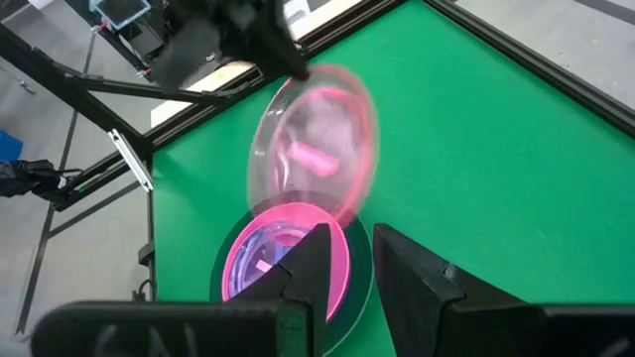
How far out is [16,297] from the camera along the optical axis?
2139 millimetres

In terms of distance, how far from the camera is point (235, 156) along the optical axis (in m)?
0.66

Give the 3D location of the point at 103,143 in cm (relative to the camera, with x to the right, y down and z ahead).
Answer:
(-188.5, -33.4, 276.7)

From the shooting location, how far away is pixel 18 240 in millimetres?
2491

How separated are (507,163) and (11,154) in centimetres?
422.3

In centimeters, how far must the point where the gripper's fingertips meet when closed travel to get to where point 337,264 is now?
30.4

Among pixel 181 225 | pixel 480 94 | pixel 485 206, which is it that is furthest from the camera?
pixel 181 225

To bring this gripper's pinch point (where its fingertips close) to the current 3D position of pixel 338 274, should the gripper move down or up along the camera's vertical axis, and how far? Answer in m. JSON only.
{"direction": "down", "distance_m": 0.093}

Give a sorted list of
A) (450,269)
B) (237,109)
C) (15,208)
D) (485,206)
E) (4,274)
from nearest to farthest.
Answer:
(450,269), (485,206), (237,109), (4,274), (15,208)

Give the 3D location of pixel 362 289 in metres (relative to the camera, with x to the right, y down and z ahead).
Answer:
(0.048, 0.127, 0.385)

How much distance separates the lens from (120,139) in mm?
693

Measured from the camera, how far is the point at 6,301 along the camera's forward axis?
215.1cm

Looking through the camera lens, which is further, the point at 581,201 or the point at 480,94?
the point at 480,94

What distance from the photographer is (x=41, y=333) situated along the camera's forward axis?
3.7 centimetres

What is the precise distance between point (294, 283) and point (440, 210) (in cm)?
41.0

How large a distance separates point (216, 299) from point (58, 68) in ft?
1.68

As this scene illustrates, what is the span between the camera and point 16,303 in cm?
209.9

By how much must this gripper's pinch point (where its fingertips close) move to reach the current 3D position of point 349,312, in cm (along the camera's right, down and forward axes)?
(2.1, 13.5, 27.1)

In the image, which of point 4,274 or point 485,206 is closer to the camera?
point 485,206

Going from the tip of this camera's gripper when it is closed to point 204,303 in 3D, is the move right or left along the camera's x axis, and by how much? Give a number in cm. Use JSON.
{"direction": "left", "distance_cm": 2.4}

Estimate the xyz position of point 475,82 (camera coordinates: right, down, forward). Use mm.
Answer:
(255, -165, 537)

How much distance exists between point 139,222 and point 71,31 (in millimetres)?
3945

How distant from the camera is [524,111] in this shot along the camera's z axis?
0.48 metres

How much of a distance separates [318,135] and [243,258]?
272 mm

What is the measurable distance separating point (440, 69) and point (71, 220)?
2.73m

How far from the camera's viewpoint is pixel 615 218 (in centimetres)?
36.2
